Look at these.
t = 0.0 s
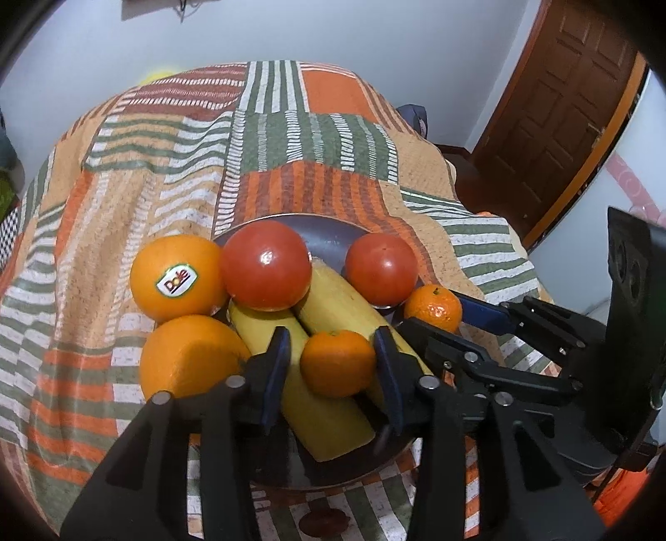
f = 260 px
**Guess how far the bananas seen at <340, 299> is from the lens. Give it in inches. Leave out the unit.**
5.6

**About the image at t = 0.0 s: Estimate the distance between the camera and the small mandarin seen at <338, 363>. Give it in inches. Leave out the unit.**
3.9

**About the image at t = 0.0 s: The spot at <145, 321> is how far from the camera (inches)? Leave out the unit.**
5.3

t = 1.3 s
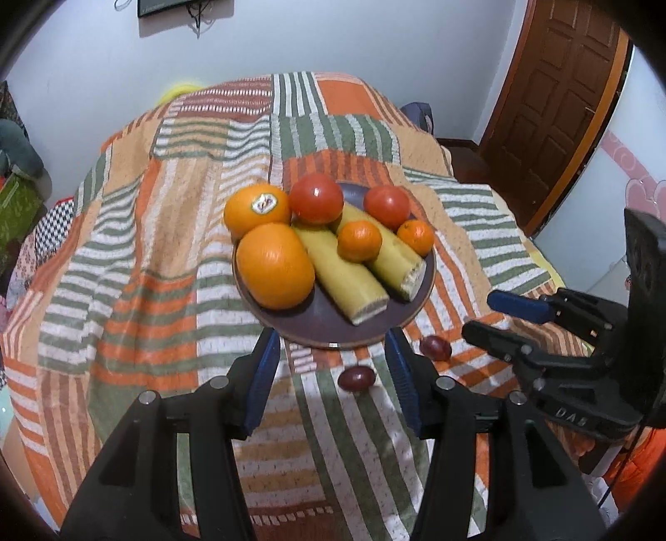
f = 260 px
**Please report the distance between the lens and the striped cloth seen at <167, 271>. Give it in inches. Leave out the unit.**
8.8

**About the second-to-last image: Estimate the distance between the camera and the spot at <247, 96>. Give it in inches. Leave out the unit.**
11.8

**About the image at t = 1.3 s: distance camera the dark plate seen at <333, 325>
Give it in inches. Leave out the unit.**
8.0

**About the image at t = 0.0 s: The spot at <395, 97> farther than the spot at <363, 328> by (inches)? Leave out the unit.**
42.0

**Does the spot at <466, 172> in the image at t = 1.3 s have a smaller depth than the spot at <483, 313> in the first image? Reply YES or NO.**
NO

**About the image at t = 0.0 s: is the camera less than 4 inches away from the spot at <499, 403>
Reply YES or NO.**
YES

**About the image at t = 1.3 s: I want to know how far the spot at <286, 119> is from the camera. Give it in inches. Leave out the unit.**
15.2

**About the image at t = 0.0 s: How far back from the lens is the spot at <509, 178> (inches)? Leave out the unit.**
59.1

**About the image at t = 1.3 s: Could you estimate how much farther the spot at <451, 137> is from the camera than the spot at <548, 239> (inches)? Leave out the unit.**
29.6

